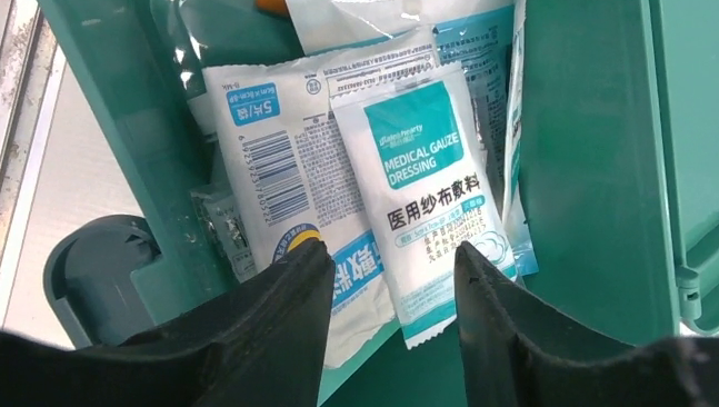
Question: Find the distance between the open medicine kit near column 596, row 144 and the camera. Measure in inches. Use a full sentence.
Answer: Measured from the camera, the open medicine kit near column 596, row 144 is 6.7 in away.

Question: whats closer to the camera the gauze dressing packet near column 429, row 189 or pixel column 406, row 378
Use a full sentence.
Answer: Of the gauze dressing packet near column 429, row 189 and pixel column 406, row 378, the camera is closer to the gauze dressing packet near column 429, row 189.

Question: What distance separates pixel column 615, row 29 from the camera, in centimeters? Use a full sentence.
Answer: The z-distance from the camera to pixel column 615, row 29 is 14.9 cm.

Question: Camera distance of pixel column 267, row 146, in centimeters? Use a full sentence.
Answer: In this image, the depth of pixel column 267, row 146 is roughly 15.7 cm.

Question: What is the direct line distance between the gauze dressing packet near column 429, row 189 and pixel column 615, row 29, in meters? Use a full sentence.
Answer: A string stretched from the gauze dressing packet near column 429, row 189 to pixel column 615, row 29 would measure 0.083 m.

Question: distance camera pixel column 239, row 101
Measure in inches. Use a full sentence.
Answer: In this image, the depth of pixel column 239, row 101 is roughly 5.9 in.

